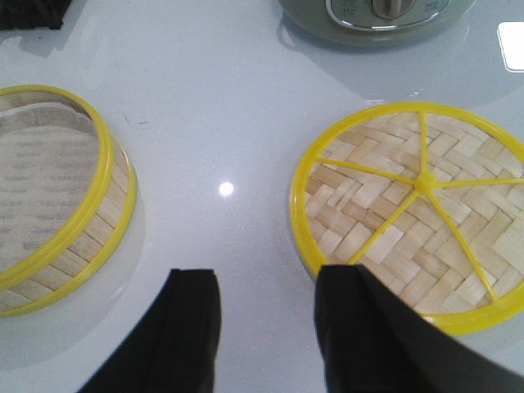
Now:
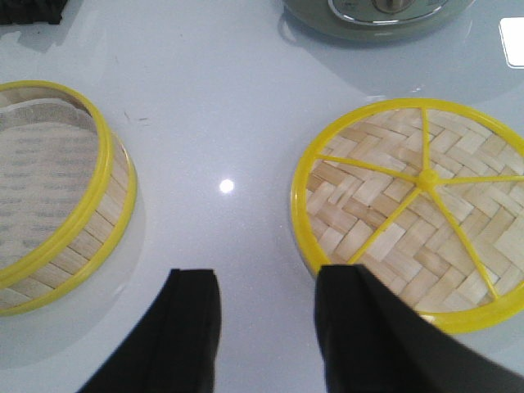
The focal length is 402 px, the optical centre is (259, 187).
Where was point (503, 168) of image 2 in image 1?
[501, 171]
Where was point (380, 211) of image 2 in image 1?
[378, 214]
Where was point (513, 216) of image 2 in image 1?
[511, 218]
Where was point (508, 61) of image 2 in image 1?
[507, 65]
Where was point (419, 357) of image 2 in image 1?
on the gripper
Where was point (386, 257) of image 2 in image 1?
[384, 259]
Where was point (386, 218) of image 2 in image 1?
[385, 220]
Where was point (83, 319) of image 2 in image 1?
[83, 322]
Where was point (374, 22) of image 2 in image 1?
[372, 27]
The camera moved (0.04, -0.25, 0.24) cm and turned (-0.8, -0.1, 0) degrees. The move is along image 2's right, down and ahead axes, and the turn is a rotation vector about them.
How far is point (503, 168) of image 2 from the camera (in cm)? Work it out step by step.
In image 1: (501, 171)
Lens distortion: small
Corrected for the turn = (501, 171) rotated by (0.8, 0.1, 0) degrees = (502, 165)
Parallax in y = 165 - 168 = -3 px, too small to triangulate
Depth ~ 34.2 cm
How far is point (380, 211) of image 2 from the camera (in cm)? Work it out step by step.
In image 1: (378, 214)
Lens distortion: small
Corrected for the turn = (378, 214) rotated by (0.8, 0.1, 0) degrees = (379, 208)
Parallax in y = 208 - 211 = -3 px, too small to triangulate
Depth ~ 32.7 cm
